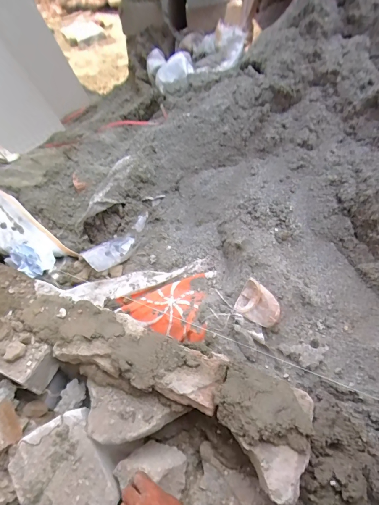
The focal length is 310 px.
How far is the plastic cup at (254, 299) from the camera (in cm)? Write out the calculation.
Edges: (240, 293), (279, 316)
Actual size ~ 9.2 cm
Apparent size = sqrt((279 - 240)**2 + (316 - 293)**2) = 45 px
Distance = focal length * actual size / apparent size = 310 * 9.2 / 45 = 63.4 cm
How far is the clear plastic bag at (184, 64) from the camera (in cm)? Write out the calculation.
Edges: (148, 76), (246, 36)
Actual size ~ 37.6 cm
Apparent size = sqrt((246 - 148)**2 + (76 - 36)**2) = 106 px
Distance = focal length * actual size / apparent size = 310 * 37.6 / 106 = 110.0 cm
